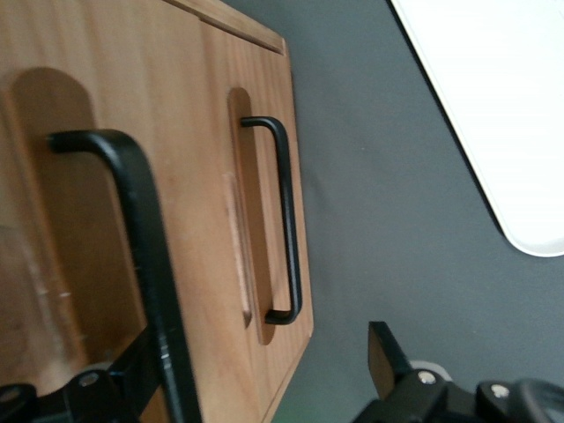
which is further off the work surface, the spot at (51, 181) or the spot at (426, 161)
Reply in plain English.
The spot at (51, 181) is higher.
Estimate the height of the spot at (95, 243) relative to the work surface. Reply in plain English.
It's 27.1 cm up.
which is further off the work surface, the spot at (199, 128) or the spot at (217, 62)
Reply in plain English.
The spot at (199, 128) is higher.
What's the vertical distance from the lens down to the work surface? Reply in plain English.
The camera is at 35.9 cm.
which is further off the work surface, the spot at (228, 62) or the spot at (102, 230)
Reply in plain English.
The spot at (102, 230) is higher.
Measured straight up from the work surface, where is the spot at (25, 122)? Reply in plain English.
It's 28.4 cm up.
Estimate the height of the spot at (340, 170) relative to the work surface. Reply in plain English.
Its height is 0.0 cm.
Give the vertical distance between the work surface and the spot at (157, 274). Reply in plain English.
It's 27.8 cm up.
